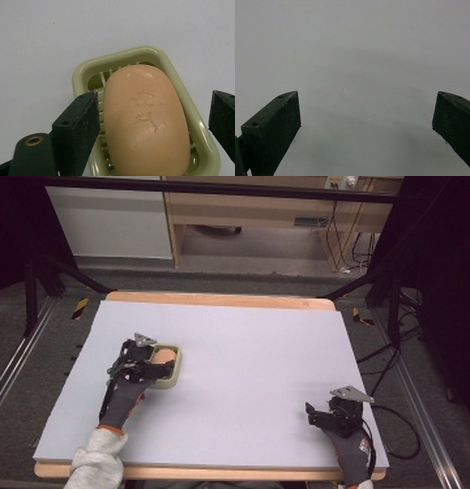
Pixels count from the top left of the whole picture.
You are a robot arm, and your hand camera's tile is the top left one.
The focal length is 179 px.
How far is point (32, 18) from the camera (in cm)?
22.8
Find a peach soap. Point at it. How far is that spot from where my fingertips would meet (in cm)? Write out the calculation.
Where the fingertips would meet: pixel (150, 104), depth ≈ 11.4 cm
Peach soap: pixel (146, 126), depth ≈ 10.9 cm
Forward = object depth - fingertip depth = 10.9 - 11.4 = -0.5 cm
Right of the fingertips ≈ -0.3 cm
Down from the fingertips ≈ 1.3 cm
Distance = sqrt(forward^2 + right^2 + down^2) = sqrt((-0.5)^2 + (-0.3)^2 + 1.3^2) = 1.4 cm
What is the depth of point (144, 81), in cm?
12.7
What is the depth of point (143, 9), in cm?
23.5
